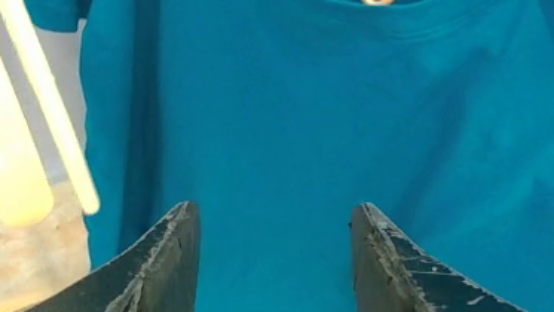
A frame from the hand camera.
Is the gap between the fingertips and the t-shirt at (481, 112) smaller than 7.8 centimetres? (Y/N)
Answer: N
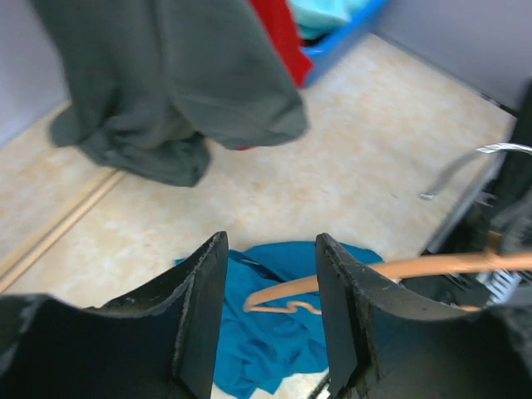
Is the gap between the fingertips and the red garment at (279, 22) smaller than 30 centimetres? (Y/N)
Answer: Y
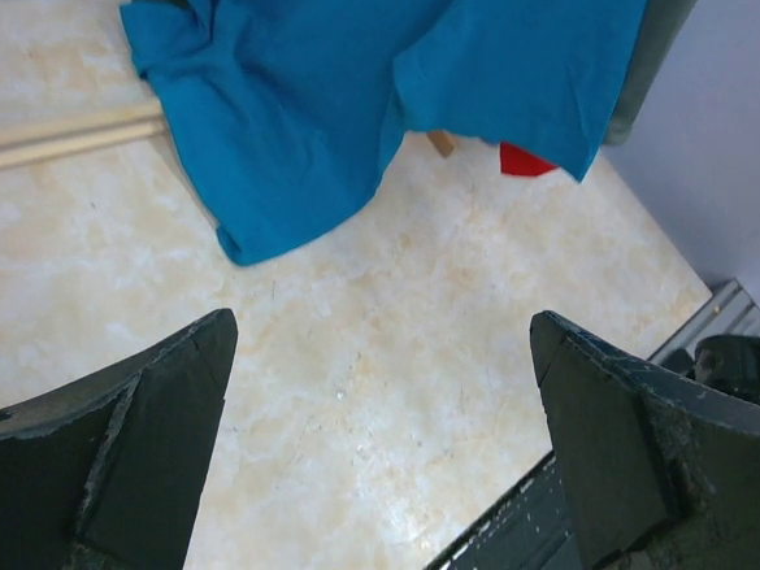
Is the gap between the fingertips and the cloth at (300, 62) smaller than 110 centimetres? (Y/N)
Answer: Y
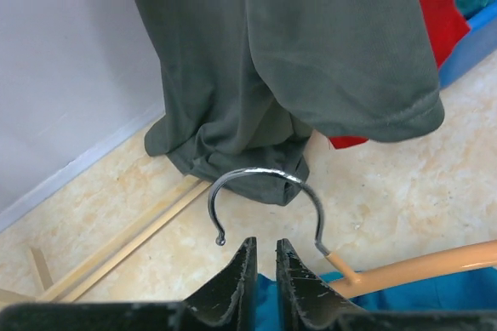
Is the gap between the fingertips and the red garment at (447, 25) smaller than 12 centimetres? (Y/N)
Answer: N
